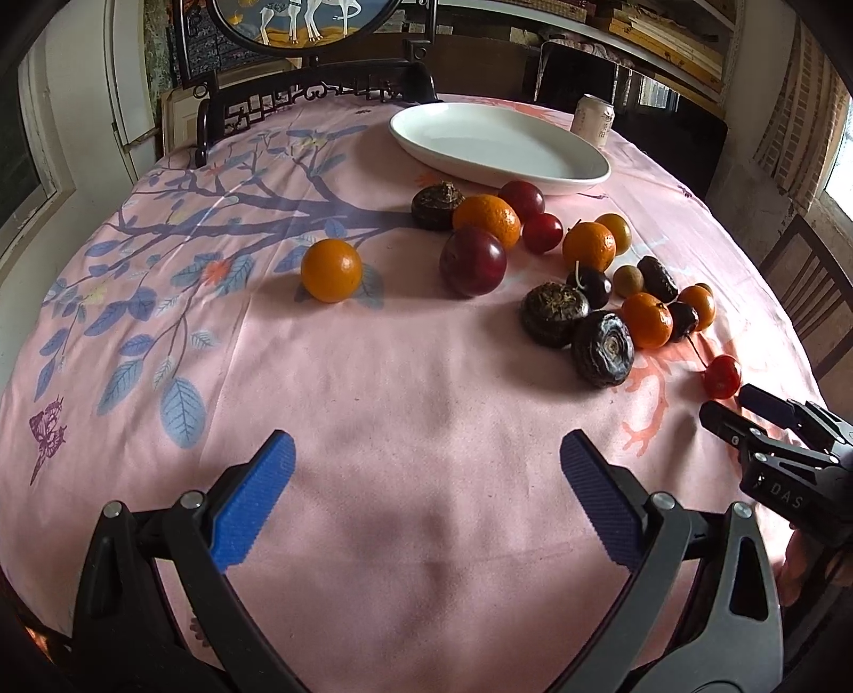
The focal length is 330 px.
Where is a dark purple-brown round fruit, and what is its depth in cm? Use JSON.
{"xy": [472, 263], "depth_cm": 17.5}
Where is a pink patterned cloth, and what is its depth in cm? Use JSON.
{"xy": [427, 549], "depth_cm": 11.2}
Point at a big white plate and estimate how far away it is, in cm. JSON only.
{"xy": [490, 145], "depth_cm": 34.7}
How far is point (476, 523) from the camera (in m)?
0.119
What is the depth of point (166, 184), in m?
0.297
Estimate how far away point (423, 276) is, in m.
0.204
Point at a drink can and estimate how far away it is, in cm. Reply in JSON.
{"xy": [593, 114], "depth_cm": 37.9}
